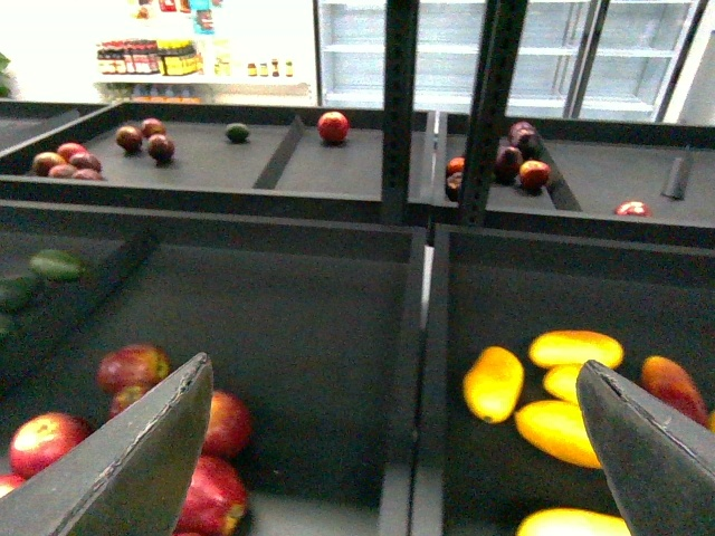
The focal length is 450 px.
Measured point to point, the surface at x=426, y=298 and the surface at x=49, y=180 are 0.903 metres apart.
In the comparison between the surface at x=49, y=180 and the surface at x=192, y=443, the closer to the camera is the surface at x=192, y=443.
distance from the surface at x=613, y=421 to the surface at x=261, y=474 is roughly 0.476 metres
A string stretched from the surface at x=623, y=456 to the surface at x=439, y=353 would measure 0.495 metres.
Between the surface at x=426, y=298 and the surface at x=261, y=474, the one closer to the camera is the surface at x=261, y=474.
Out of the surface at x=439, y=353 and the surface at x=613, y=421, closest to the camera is the surface at x=613, y=421.
